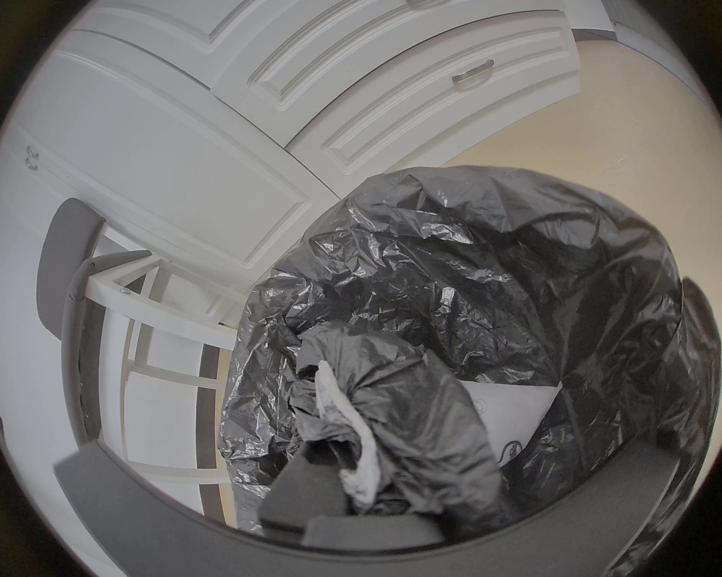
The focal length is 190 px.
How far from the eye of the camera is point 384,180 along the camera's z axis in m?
0.09

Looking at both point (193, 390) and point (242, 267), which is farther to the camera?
point (193, 390)

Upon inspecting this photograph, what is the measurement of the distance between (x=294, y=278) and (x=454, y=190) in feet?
0.33

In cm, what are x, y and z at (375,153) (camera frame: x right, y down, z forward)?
(3.1, -28.4, 35.9)

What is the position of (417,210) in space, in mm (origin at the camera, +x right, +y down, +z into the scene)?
(25, -35, 82)

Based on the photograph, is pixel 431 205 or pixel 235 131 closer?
pixel 431 205

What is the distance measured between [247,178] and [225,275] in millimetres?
342

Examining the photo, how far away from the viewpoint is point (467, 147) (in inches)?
14.45

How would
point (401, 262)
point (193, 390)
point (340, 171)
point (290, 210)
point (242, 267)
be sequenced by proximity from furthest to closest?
point (193, 390), point (242, 267), point (290, 210), point (340, 171), point (401, 262)

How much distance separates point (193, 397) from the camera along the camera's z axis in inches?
26.00

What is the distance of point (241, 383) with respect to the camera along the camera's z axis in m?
0.11

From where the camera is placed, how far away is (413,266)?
0.10m

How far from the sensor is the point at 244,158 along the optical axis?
0.31 m

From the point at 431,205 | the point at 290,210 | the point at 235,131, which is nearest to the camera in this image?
the point at 431,205

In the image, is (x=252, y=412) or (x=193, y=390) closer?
(x=252, y=412)

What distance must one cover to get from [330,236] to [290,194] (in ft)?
1.23

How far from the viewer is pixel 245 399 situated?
10.8 centimetres

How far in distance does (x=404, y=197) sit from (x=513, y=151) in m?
0.45

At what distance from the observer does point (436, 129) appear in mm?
326

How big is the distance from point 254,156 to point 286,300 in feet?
1.20

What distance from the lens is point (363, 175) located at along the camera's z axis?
0.40 metres

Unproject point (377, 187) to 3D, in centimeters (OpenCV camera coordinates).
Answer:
(0.8, -5.0, 8.9)
